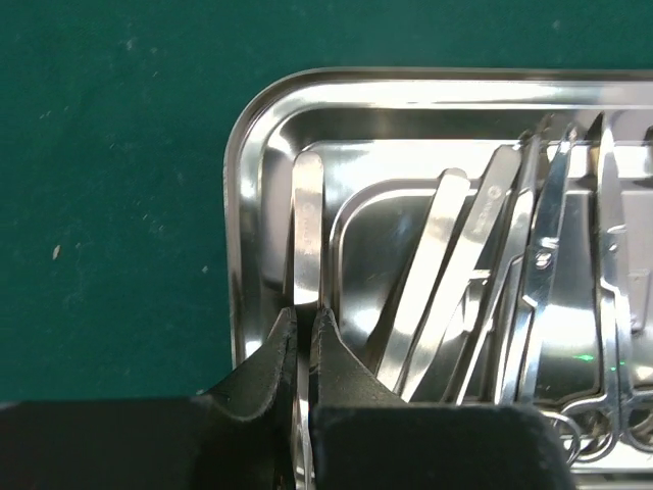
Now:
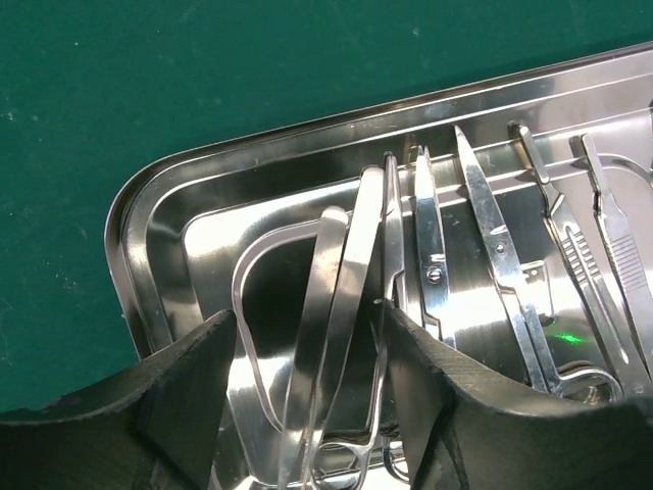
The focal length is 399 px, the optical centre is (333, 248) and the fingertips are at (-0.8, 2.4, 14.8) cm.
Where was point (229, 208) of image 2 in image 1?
[351, 142]
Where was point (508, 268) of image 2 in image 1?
[615, 271]
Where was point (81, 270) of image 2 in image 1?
[169, 215]
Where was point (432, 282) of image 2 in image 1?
[537, 266]
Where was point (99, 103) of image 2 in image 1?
[221, 45]
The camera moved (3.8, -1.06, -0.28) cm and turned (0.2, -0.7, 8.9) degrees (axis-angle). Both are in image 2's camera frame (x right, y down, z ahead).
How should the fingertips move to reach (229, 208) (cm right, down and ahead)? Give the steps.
Same point in image 1: (351, 142)
Lens distortion: small
Corrected for the turn = (351, 142) rotated by (-0.2, 0.7, -8.9) degrees = (339, 142)
Shift in x = 339 − 229 = 110 px
Pixels from centre = 339 − 333 = 6 px
Depth = (focal length × move right − pixels from centre × move ahead) / shift = (399 × 3.8 − 6 × (-0.28)) / 110 = (1516.2 − (-1.68)) / 110 = 1517.88 / 110 = 13.8 cm
Right of the camera = (x − centre x) × depth / focal length = (229 − 333) × 13.8 / 399 = -3.6 cm
Down from the camera = (y − centre y) × depth / focal length = (208 − 248) × 13.8 / 399 = -1.4 cm
From the fingertips = (right, down, depth) − fingertips = (-3.6, -1.4, 13.8) − (-0.8, 2.4, 14.8) = (-2.8, -3.8, -1.0) cm
Would the fingertips close on that exact spot? no
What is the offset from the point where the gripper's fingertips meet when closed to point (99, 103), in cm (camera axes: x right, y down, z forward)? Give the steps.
Same point in image 1: (221, 45)
Lens distortion: small
Corrected for the turn = (221, 45) rotated by (-0.2, 0.7, -8.9) degrees = (197, 67)
Shift in x = 197 − 99 = 98 px
Pixels from centre = 197 − 333 = -136 px
Depth = (focal length × move right − pixels from centre × move ahead) / shift = (399 × 3.8 − (-136) × (-0.28)) / 98 = (1516.2 − 38.08) / 98 = 1478.12 / 98 = 15.1 cm
Right of the camera ≈ -9.0 cm
Down from the camera ≈ -5.6 cm
From the fingertips = (right, down, depth) − fingertips = (-9.0, -5.6, 15.1) − (-0.8, 2.4, 14.8) = (-8.2, -8.0, 0.3) cm
Would the fingertips close on that exact spot? no
